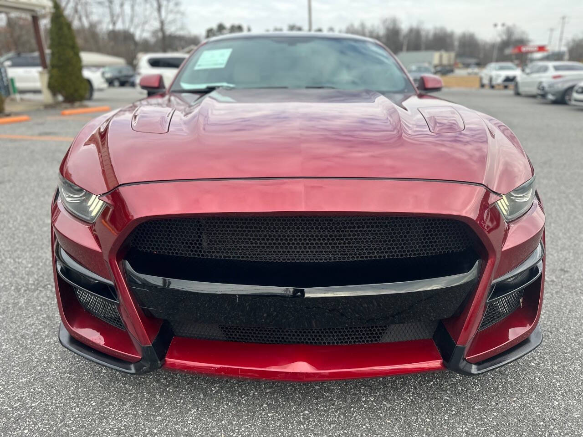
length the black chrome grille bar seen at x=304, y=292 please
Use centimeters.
122.4 cm.

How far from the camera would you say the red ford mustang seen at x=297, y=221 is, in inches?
About 86.9 in.

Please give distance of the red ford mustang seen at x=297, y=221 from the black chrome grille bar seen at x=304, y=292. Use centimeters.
Roughly 25.6 cm in a straight line.

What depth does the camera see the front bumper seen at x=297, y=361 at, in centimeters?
The depth is 225.1 cm.

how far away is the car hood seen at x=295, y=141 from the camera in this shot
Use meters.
It's 2.427 m away.

